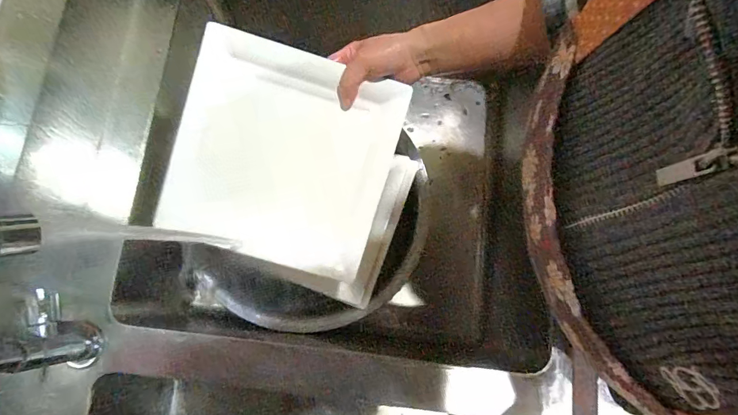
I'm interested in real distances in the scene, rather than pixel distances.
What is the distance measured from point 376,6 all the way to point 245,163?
0.311m

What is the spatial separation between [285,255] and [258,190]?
0.086 meters

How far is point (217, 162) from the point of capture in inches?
19.46

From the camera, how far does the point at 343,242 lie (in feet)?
1.702

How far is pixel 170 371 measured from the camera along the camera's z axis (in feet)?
1.964

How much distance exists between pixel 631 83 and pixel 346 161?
0.343 m

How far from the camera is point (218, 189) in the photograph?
19.55 inches

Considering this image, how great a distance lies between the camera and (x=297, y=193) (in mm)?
519

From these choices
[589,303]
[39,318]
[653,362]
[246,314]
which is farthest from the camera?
[246,314]

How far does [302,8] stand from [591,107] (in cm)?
49.1

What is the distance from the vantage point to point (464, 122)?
0.812m

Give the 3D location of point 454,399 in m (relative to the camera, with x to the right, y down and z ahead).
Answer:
(0.094, 0.214, 0.476)

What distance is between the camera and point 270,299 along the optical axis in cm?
62.6

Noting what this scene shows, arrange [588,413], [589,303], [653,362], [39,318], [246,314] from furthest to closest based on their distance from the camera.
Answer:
[246,314], [588,413], [39,318], [589,303], [653,362]

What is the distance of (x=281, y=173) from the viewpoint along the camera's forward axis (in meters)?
0.514

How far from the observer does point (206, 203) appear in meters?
0.490

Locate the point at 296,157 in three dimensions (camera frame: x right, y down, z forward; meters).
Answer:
(-0.090, -0.061, 0.515)

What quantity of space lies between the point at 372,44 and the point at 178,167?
263 millimetres

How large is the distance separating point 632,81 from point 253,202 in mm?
402

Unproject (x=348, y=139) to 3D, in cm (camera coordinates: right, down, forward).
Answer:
(-2.6, -8.2, 51.3)

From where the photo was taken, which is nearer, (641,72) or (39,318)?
(641,72)

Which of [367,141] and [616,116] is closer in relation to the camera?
[616,116]

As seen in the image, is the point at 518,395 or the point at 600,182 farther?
the point at 518,395
